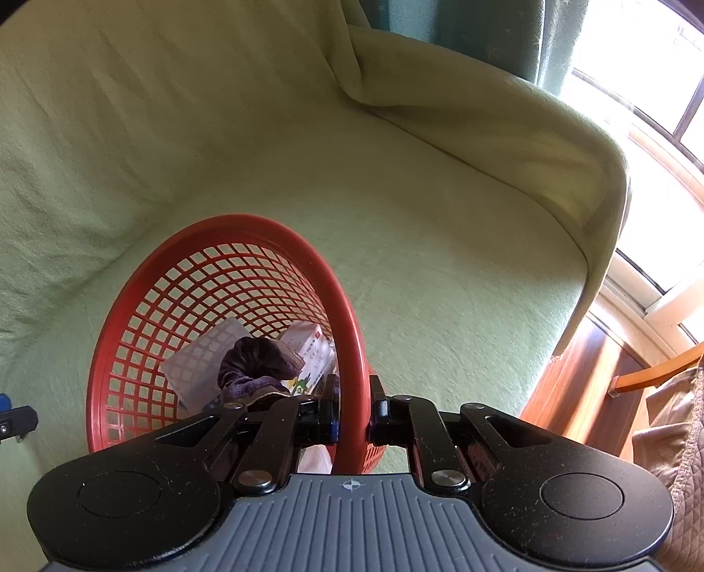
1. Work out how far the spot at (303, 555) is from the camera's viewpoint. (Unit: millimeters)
Depth: 41 millimeters.
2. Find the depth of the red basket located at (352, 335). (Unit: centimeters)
Its depth is about 10.1 centimeters.
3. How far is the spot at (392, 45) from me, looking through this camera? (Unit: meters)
0.331 meters from the camera.
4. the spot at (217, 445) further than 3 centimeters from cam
Yes.
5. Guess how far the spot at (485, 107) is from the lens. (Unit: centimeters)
I'd say 31.3 centimeters.
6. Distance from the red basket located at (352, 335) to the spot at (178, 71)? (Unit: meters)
Around 0.423 meters.
